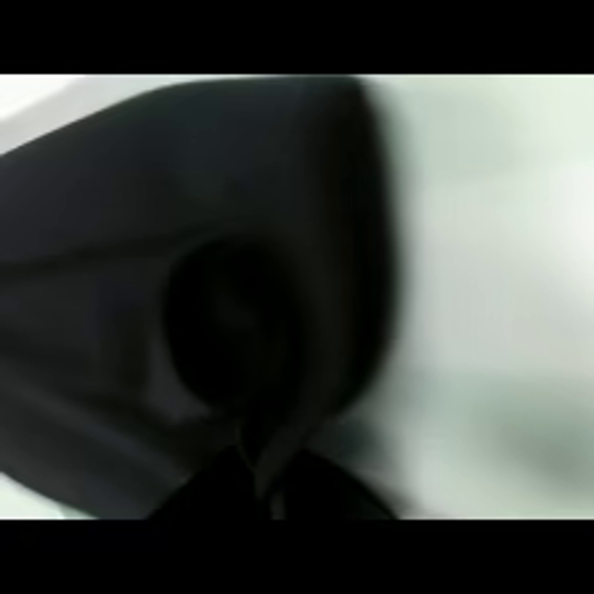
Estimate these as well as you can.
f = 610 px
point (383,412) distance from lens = 6.6 in
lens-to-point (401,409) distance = 6.4 in
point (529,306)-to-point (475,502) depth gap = 1.4 in
